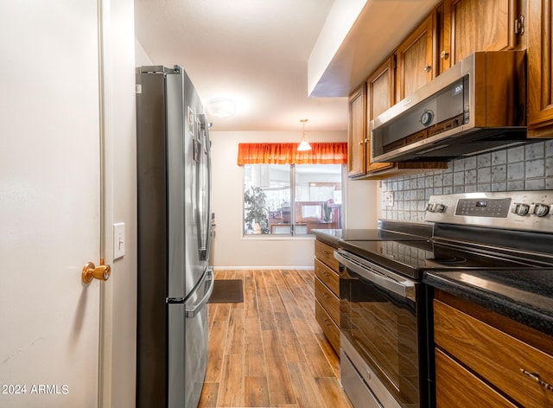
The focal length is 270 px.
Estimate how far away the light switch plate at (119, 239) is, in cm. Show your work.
Opposite edges: (119, 222), (118, 258)
Physical size ~ 13.0 cm
Size in pixels = sqrt((119 - 118)**2 + (258 - 222)**2) = 36 px
Distance from the camera = focal length * physical size / size in pixels = 270 * 13.0 / 36 = 97.5 cm
